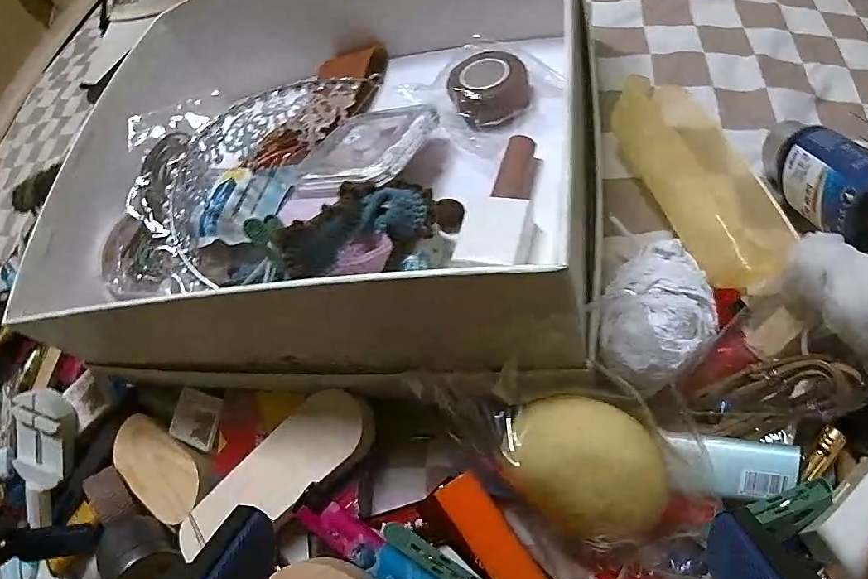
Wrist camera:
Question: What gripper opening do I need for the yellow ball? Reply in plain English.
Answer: About 5.0 centimetres across.

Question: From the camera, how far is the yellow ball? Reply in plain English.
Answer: The depth is 13.7 centimetres.

